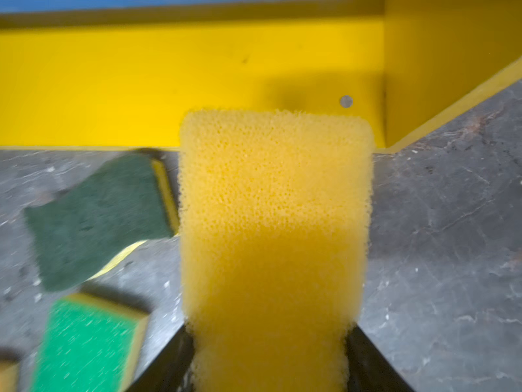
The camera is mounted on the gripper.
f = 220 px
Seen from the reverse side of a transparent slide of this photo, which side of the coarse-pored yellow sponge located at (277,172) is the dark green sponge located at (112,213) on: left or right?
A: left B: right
B: right
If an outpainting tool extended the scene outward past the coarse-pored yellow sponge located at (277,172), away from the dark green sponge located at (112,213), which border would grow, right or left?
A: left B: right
B: right
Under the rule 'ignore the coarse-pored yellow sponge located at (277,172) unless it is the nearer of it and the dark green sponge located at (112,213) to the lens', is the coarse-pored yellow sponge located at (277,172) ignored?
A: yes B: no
B: no
